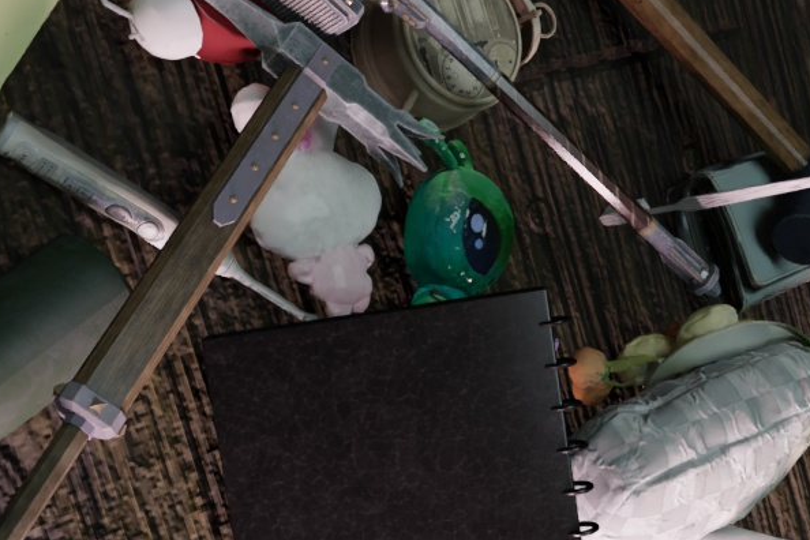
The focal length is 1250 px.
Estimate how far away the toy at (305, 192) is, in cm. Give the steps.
Edges: (244, 88), (362, 312)
Actual size ≈ 12.8 cm
Apparent size = √((362 - 244)² + (312 - 88)²) = 253 px
Distance from the camera = focal length × actual size / apparent size = 1250 × 12.8 / 253 = 63.2 cm
